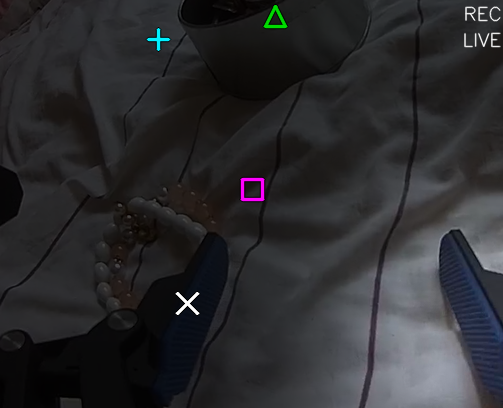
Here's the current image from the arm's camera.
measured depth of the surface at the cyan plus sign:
9.9 in.
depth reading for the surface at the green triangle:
6.2 in.
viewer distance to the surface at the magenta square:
6.2 in.
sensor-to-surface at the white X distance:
3.8 in.
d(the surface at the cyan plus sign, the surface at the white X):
8.3 in.
